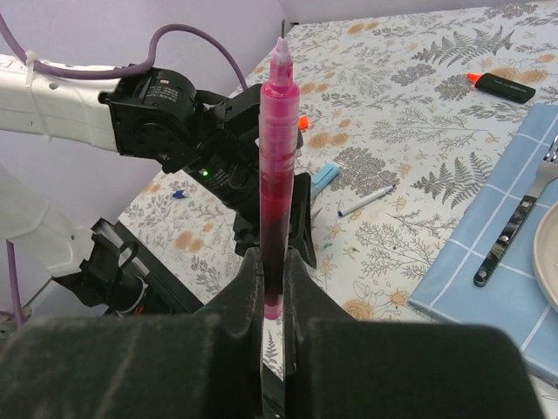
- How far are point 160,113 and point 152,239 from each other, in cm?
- approx. 44.4 cm
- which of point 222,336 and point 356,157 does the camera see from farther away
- point 356,157
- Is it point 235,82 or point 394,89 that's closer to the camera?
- point 394,89
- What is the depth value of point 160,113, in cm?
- approx. 28.2 cm
